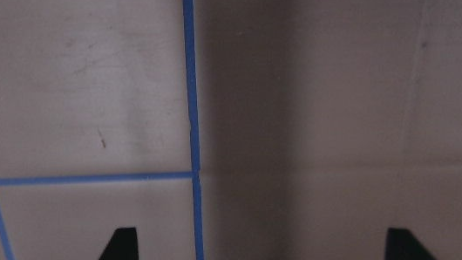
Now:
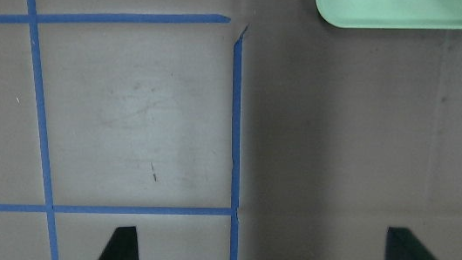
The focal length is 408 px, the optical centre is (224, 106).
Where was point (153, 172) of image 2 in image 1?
[101, 138]
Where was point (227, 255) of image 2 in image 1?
[189, 218]
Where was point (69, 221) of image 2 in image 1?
[11, 194]
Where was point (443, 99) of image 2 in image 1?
[421, 46]
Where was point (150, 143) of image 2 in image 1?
[94, 107]
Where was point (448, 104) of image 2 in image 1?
[427, 51]
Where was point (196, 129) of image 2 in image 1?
[145, 89]
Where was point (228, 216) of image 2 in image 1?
[189, 179]
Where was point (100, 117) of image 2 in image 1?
[31, 80]
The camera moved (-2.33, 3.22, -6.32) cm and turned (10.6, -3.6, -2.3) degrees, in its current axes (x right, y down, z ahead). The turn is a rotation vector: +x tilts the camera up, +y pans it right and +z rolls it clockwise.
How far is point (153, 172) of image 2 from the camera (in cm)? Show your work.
Same point in image 1: (101, 138)
Lens distortion: small
Without the rotation = (101, 138) rotated by (-10.6, 3.6, 2.3) degrees = (122, 210)
Parallax in y = 210 − 172 = 38 px
Pixels from centre = 210 − 106 = 104 px
Depth = (focal length × move down − pixels from centre × move ahead) ÷ parallax = (408 × 3.22 − 104 × (-6.32)) ÷ 38 = (1313.76 − (-657.28)) ÷ 38 = 1971.04 ÷ 38 = 51.9 cm
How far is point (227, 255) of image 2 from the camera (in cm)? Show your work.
Same point in image 1: (189, 218)
Lens distortion: small
Without the rotation = (189, 218) rotated by (-10.6, 3.6, 2.3) degrees = (207, 303)
Parallax in y = 303 − 255 = 48 px
Pixels from centre = 303 − 106 = 197 px
Depth = (focal length × move down − pixels from centre × move ahead) ÷ parallax = (408 × 3.22 − 197 × (-6.32)) ÷ 48 = (1313.76 − (-1245.04)) ÷ 48 = 2558.8 ÷ 48 = 53.3 cm
